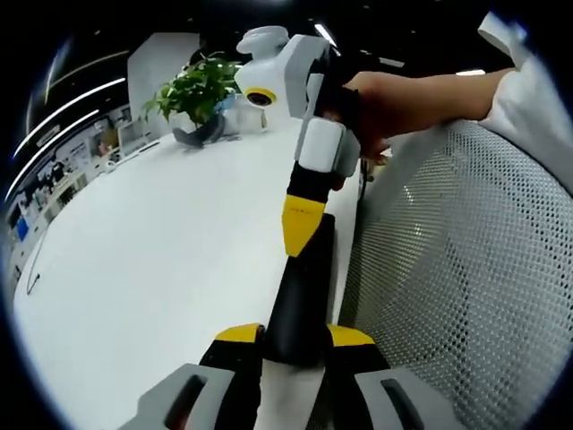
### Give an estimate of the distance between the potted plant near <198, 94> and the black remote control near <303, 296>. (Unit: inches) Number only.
25.8

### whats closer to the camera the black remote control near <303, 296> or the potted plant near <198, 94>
black remote control

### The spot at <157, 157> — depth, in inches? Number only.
18.9

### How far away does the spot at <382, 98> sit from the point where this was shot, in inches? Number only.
4.6

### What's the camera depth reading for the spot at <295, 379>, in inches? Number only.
3.7

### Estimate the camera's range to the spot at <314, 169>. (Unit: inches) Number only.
4.2

